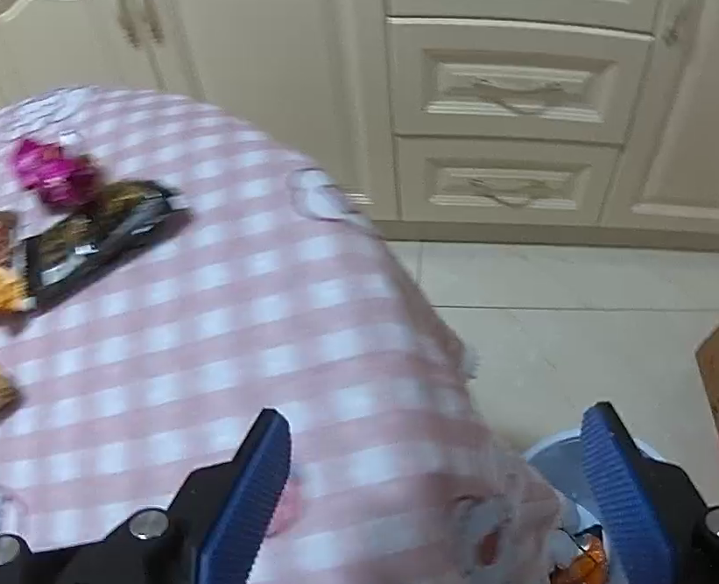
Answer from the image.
Q1. What's the z-distance of the spot at (x=291, y=259) from the camera? Answer in millimeters. Answer in a sentence.
A1. It's about 228 mm away.

Q2. Say whether the spot at (x=319, y=282) is located less than 500 mm from the camera that shot this. Return a boolean.
A2. True

Q3. Let me know the depth of the spot at (x=262, y=356). Answer in millimeters. Answer in a sentence.
A3. Its depth is about 202 mm.

Q4. Looking at this photo, what's the depth of the spot at (x=436, y=306)? Answer in millimeters. Tell me briefly.
A4. 1060 mm from the camera.

Q5. What's the distance between the spot at (x=291, y=259) and the spot at (x=319, y=282)? Answer in millimeters. Tell me briefly.
A5. About 18 mm apart.

Q6. Let me check the distance from the spot at (x=376, y=172) to the spot at (x=451, y=249). Answer in millimeters. Tell me briefly.
A6. ~259 mm

Q7. I'd like the distance from the camera to the spot at (x=451, y=249). Answer in millimeters. Tell me briefly.
A7. About 1131 mm.

Q8. In the actual world, the spot at (x=262, y=356) is how far from the spot at (x=445, y=289)? Answer in millimeters. Tell me briefly.
A8. Estimated: 901 mm.

